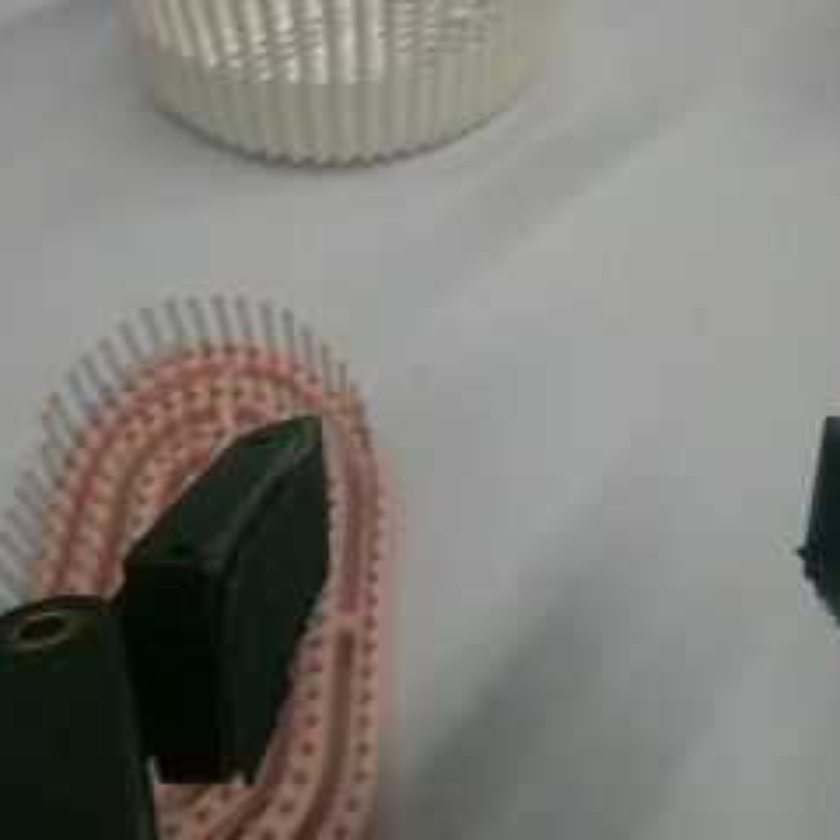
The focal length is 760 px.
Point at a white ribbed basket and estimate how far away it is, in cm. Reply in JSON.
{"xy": [309, 78], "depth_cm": 20.8}
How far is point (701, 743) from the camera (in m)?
0.156
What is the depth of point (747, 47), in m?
0.313
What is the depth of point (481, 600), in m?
0.168
